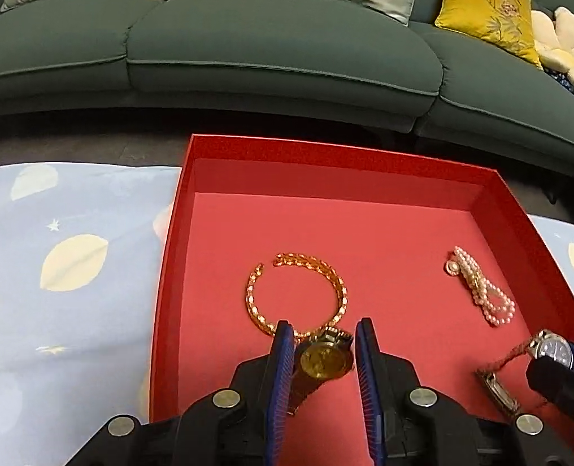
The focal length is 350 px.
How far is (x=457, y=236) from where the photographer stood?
25.6 centimetres

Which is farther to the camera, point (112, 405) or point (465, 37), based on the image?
point (465, 37)

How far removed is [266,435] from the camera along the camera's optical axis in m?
0.07

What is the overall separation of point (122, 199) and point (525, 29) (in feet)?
4.33

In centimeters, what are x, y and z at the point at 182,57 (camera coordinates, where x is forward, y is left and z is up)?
(62.2, 21.9, 35.2)

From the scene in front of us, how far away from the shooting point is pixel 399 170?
245 millimetres

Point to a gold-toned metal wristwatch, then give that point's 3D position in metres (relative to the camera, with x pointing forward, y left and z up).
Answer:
(324, 359), at (0.112, -0.012, -0.042)

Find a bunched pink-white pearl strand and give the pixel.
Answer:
(482, 286)

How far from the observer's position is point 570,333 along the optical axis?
0.16m

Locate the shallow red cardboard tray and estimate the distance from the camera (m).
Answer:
(167, 262), 0.148 m

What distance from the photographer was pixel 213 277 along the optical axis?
20.0cm

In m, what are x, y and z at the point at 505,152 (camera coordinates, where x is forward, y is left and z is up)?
(0.816, -0.598, 0.232)

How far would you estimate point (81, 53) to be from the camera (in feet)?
1.93

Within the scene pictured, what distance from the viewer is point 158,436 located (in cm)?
6.9

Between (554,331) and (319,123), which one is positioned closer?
(554,331)

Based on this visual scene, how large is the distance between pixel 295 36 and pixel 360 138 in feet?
1.55

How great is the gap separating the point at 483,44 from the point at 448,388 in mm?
1063

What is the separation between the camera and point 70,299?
17.3 centimetres

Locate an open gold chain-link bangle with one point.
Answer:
(295, 291)

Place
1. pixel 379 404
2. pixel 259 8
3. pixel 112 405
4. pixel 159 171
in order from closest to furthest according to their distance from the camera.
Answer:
pixel 379 404 → pixel 112 405 → pixel 159 171 → pixel 259 8

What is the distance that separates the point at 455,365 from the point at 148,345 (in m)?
0.17
